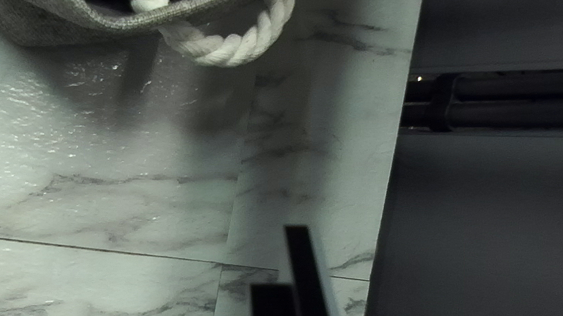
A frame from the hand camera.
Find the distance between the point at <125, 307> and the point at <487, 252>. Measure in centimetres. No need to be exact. ~30 centimetres.
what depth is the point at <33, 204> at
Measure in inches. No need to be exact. ~17 inches.
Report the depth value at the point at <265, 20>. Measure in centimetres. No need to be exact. ~41 centimetres.
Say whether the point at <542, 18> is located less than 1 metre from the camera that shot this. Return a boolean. True
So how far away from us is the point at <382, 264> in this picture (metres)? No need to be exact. ~0.65 metres.
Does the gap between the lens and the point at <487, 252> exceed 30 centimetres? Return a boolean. True
